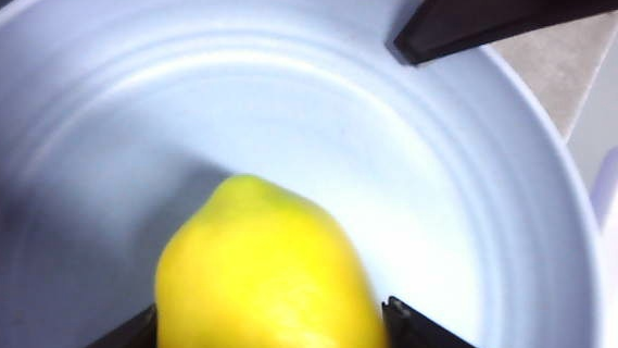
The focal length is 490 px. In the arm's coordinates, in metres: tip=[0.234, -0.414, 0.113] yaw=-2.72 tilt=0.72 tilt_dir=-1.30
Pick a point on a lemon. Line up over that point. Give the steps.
Lemon: pixel (270, 328)
Spot straight below the gripper: (278, 314)
Error right in the image ~ -0.006 m
Error up in the image ~ -0.008 m
Image right, in the arm's axes = (cos(yaw), sin(yaw)) = (cos(-2.72), sin(-2.72)) = (-0.912, -0.409)
Image up, in the arm's axes = (-sin(yaw), cos(yaw)) = (0.409, -0.912)
Move = error right * image right + error up * image up = -0.006 * (-0.912, -0.409) + (-0.008) * (0.409, -0.912) = (0.002, 0.010) m
Goal = tip + move = (0.234, -0.414) + (0.002, 0.010) = (0.236, -0.404) m
Distance to move = sqrt(0.002**2 + 0.010**2) = 0.010 m
Lined up already (within 0.02 m)? 0.010 < 0.02, so yes
